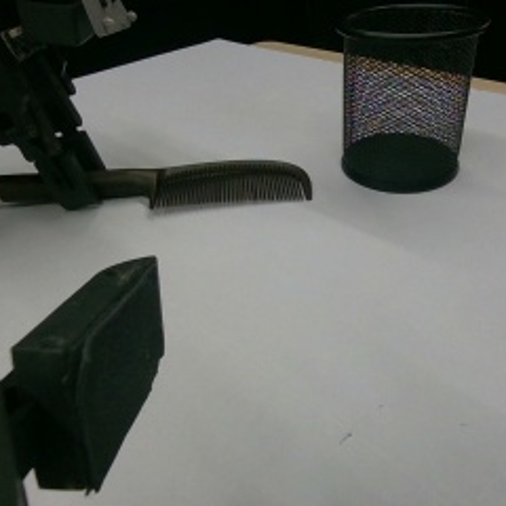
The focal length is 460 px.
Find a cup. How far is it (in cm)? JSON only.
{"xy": [410, 43], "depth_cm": 24.2}
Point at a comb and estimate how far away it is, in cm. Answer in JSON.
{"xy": [232, 182], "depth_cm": 31.3}
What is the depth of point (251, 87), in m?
0.487
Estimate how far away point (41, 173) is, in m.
0.289
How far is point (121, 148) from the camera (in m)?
0.381
